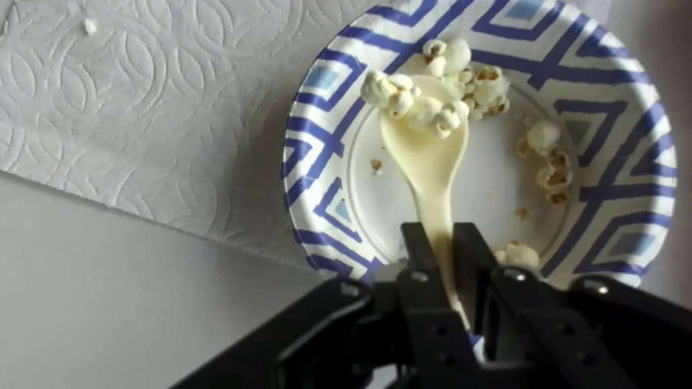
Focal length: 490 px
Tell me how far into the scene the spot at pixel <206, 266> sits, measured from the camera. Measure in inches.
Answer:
8.6
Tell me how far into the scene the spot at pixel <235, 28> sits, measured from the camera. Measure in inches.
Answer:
9.4
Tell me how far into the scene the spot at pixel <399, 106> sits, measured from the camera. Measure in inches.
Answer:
7.0
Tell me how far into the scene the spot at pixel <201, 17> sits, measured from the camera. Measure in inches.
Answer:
9.4
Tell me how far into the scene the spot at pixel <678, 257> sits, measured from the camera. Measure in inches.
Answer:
8.3
